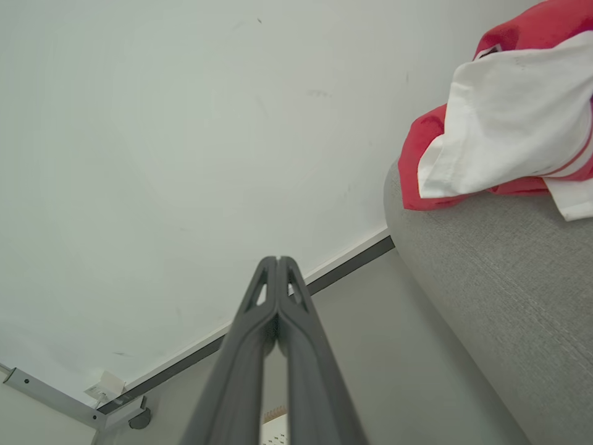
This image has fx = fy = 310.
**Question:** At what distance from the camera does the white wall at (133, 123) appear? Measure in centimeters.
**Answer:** 60.5

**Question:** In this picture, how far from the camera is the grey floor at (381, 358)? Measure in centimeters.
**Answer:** 59.9

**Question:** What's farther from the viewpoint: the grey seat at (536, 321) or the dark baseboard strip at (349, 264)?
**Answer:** dark baseboard strip

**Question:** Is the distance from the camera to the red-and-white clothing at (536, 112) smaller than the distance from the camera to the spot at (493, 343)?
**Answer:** Yes

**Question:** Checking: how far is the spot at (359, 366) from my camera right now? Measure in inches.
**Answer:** 24.0

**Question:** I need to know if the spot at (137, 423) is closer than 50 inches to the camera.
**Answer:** Yes

